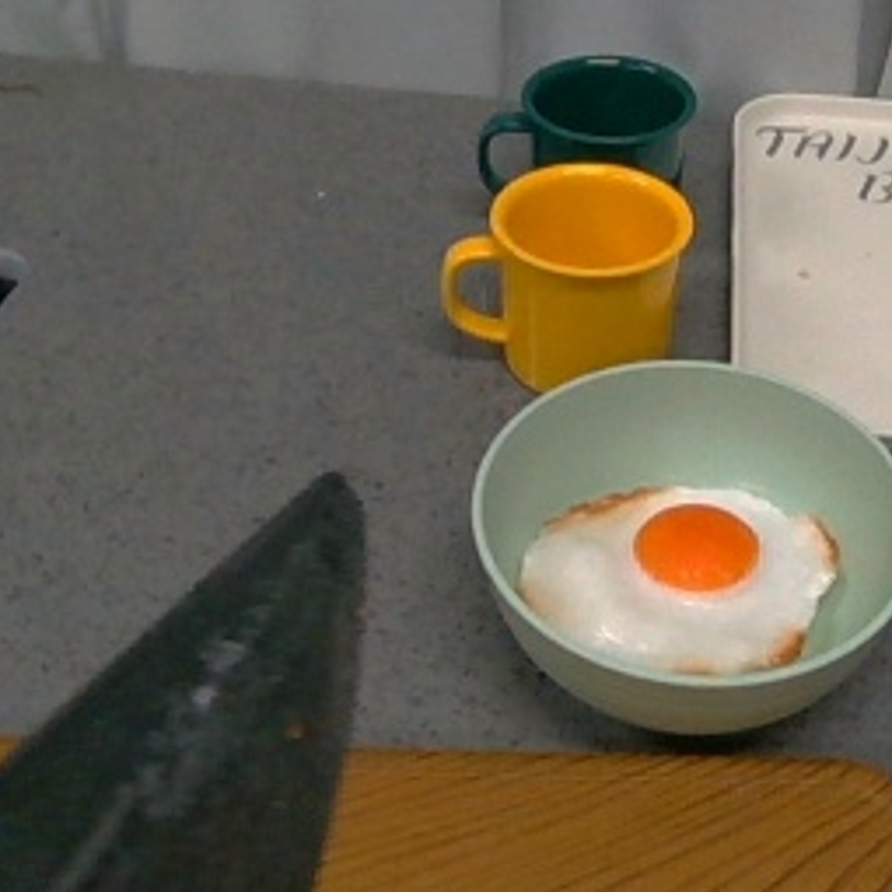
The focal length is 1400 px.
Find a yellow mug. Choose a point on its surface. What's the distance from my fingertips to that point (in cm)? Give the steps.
Where the fingertips would meet: at (786, 522), depth ≈ 10.2 cm
Yellow mug: at (589, 239), depth ≈ 56.0 cm
Forward = object depth - fingertip depth = 56.0 - 10.2 = 45.8 cm
Right of the fingertips ≈ -3.2 cm
Down from the fingertips ≈ -3.0 cm
Straight-line distance = √(forward² + right² + down²) = √(45.8² + (-3.2)² + (-3.0)²) = 46.0 cm
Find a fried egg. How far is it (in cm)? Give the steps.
Pixel: (666, 578)
Edge pixels: (522, 569), (826, 589)
Apparent span = √((826 - 522)² + (589 - 569)²) = 305 px
Actual span ≈ 9.6 cm
Distance = focal length · actual span / apparent span = 1400 · 9.6 / 305 = 44.1 cm
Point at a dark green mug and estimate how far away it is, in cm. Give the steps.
Pixel: (620, 110)
Edge pixels: (483, 127), (696, 114)
Apparent span = √((696 - 483)² + (127 - 114)²) = 213 px
Actual span ≈ 9.4 cm
Distance = focal length · actual span / apparent span = 1400 · 9.4 / 213 = 61.8 cm
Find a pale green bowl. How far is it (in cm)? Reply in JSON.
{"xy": [673, 421], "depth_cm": 47.7}
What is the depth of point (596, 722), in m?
0.42
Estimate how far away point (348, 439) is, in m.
0.52
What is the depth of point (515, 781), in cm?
38.6
